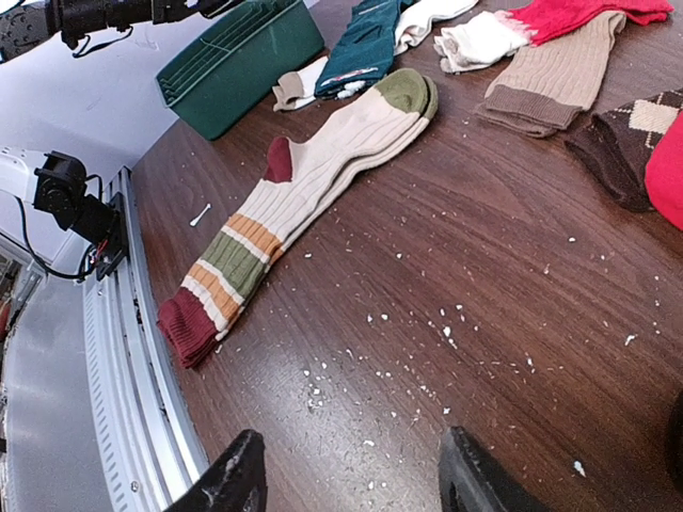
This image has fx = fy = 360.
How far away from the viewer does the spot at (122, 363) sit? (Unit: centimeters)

31.7 cm.

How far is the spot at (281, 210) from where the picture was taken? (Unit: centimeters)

29.3 cm.

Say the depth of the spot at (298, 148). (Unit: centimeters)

32.7 cm.

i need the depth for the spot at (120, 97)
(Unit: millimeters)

549 mm.

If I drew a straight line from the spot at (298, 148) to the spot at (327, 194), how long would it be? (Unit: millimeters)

74 mm.

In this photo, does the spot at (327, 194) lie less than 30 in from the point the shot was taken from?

Yes.

